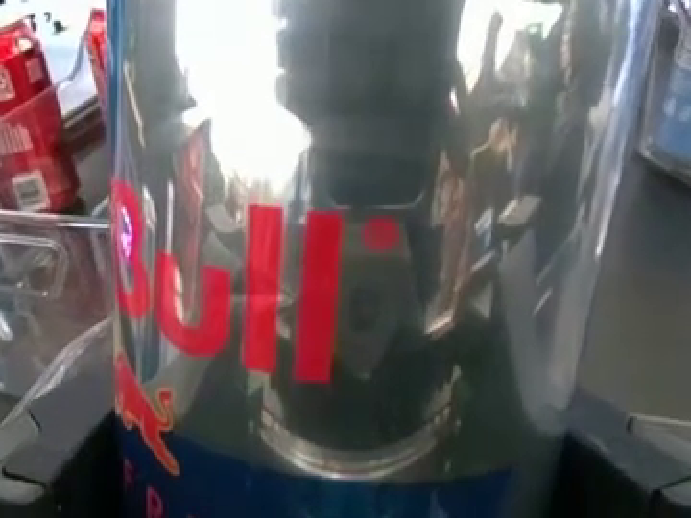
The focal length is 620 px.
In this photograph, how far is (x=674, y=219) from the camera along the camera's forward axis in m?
0.38

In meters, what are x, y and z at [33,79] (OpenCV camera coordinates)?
(-0.185, -0.107, 0.344)

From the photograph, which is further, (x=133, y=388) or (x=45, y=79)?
(x=45, y=79)

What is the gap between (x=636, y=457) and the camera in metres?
0.07

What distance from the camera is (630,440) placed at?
73 mm

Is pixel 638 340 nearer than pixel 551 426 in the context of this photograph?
No

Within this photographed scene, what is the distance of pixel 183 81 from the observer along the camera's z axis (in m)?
0.06

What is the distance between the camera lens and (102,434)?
0.07 metres

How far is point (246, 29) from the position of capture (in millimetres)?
55

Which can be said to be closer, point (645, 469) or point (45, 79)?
point (645, 469)

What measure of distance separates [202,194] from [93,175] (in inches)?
16.09

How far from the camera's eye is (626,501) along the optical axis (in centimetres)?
6.5

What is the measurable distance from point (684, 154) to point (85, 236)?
1.183 feet

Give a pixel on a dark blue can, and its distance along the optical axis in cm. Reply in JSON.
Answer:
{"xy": [333, 273], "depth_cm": 5.8}

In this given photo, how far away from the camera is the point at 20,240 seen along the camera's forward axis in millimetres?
205

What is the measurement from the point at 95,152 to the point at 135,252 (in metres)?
0.43

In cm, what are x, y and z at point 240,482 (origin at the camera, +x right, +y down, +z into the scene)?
(-1.1, 2.3, 6.3)

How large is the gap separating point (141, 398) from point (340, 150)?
3.5 centimetres
